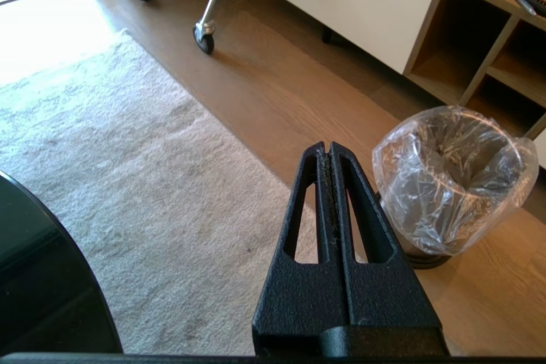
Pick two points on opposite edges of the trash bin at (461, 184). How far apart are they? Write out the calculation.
Real size: about 24.5 cm
Endpoints: (420, 112), (488, 230)
Size in the image = sqrt((488 - 420)^2 + (230 - 112)^2) = 136 px
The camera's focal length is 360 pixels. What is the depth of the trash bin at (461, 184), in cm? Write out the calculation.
Distance = focal length * real size / size in the image = 360 * 24.5 / 136 = 64.9 cm
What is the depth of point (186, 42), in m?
1.266
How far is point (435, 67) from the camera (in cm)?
104.9
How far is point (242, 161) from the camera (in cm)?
97.8
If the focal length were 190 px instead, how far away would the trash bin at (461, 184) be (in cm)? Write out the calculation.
Distance = focal length * real size / size in the image = 190 * 24.5 / 136 = 34.2 cm
